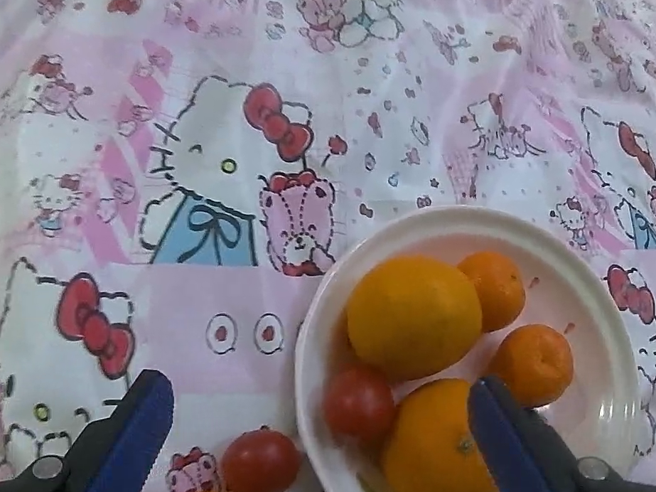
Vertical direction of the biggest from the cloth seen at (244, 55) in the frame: down
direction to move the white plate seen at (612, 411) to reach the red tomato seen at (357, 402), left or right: left
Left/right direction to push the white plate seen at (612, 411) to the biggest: left.
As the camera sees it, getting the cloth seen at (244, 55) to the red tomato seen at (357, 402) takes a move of 67 mm to the right, 200 mm down and 103 mm back.
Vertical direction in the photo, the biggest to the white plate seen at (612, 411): down.
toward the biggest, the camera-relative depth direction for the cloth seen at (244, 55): closer
